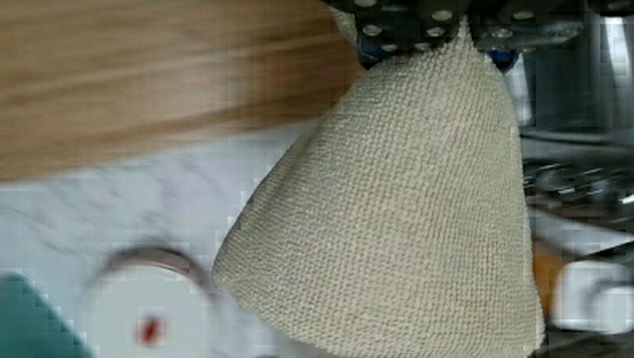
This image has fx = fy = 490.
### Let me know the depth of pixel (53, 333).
48.5 cm

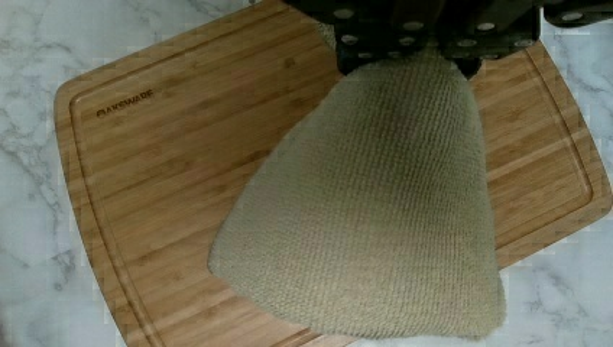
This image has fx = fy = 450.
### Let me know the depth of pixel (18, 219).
38.3 cm

